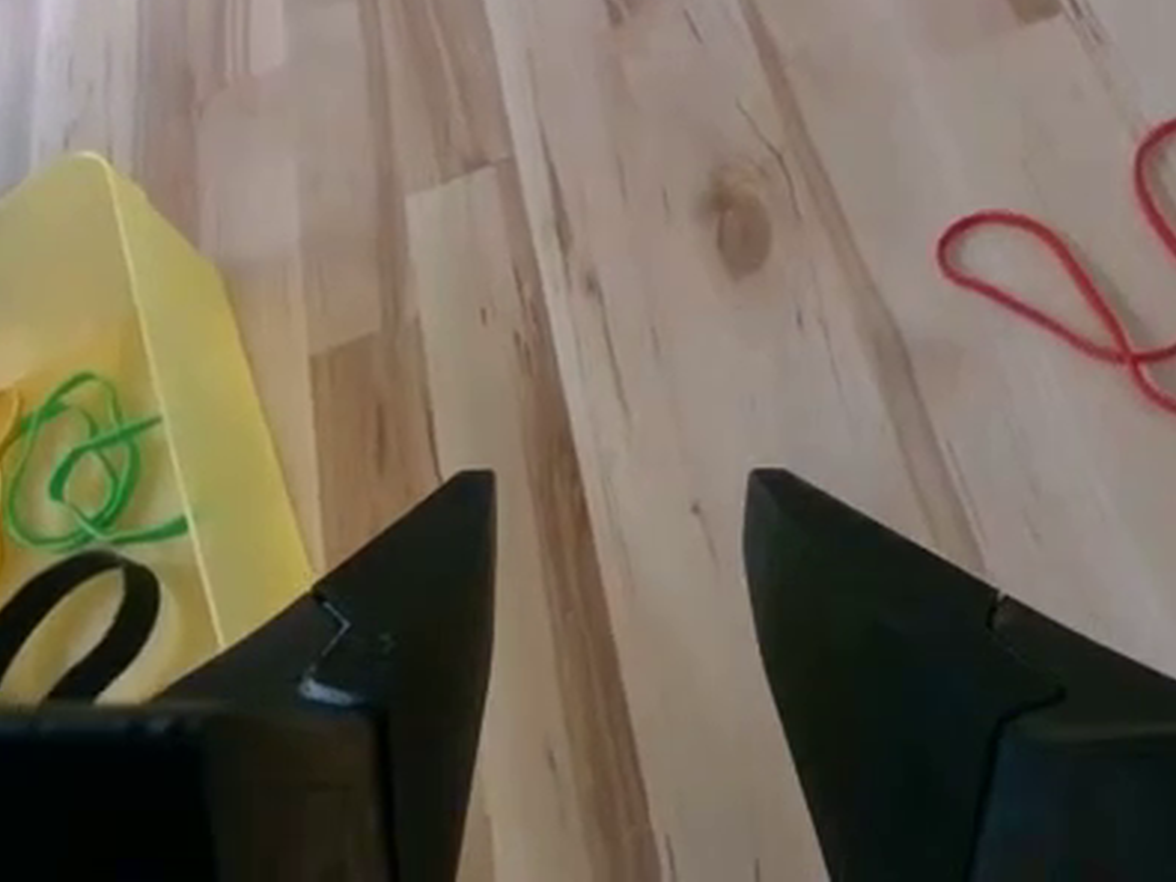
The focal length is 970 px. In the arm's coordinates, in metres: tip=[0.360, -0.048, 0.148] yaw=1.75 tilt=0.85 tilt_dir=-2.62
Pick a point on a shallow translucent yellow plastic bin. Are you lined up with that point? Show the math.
Shallow translucent yellow plastic bin: at (64, 284)
Spot straight below the gripper: (816, 679)
Gap right in the picture ≈ -0.250 m
Gap up in the picture ≈ 0.143 m
Picture right, in the arm's axes = (cos(yaw), sin(yaw)) = (cos(1.75), sin(1.75)) = (-0.178, 0.984)
Picture up, in the arm's axes = (-sin(yaw), cos(yaw)) = (-0.984, -0.178)
Move = gap right · picture right + gap up · picture up = -0.250 · (-0.178, 0.984) + 0.143 · (-0.984, -0.178) = (-0.096, -0.271) m
Goal = tip + move = (0.360, -0.048) + (-0.096, -0.271) = (0.264, -0.319) m
Distance to move = √((-0.096)² + (-0.271)²) = 0.288 m
Lined up (within 0.02 m)? 0.288 ≥ 0.02, so no
